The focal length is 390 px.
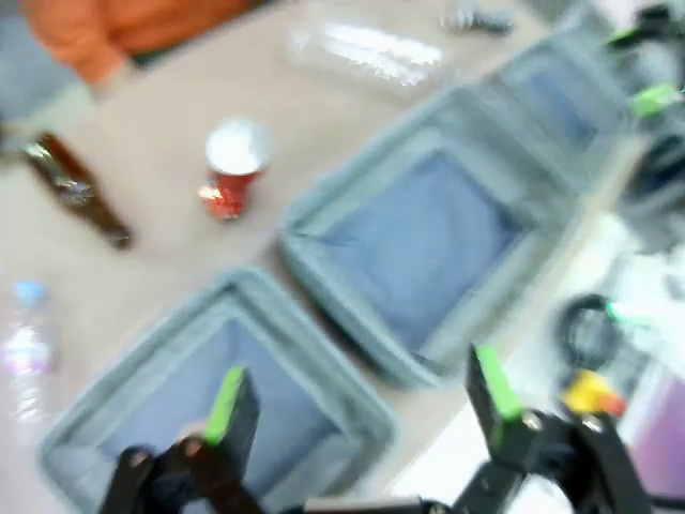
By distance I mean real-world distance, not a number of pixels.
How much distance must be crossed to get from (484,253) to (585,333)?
1.150ft

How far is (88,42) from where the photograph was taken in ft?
1.384

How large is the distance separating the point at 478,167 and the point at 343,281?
0.769 ft

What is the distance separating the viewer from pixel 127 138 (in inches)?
16.30

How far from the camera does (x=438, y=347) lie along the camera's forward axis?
40.3 cm

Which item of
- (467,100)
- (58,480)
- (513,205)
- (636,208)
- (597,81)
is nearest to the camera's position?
(58,480)

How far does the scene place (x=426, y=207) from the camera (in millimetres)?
461

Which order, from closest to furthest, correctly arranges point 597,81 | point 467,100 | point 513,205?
point 467,100
point 513,205
point 597,81

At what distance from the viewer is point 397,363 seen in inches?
12.75

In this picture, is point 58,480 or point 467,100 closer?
point 58,480

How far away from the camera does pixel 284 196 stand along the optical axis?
435 millimetres

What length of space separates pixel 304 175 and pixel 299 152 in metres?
0.031

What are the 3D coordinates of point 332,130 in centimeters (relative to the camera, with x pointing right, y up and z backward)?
(-1.4, 16.8, -47.3)

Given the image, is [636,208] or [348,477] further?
[636,208]

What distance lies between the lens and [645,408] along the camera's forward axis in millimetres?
561

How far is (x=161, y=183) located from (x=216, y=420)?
37.5cm

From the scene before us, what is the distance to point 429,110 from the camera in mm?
408

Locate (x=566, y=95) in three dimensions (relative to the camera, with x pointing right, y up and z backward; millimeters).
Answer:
(416, 311, -594)

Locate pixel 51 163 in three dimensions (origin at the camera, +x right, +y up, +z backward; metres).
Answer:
(-0.325, 0.111, -0.337)

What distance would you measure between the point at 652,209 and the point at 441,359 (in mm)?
1646

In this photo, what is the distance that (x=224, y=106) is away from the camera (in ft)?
1.482

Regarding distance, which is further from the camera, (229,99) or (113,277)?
(229,99)

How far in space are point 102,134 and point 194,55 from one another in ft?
0.562
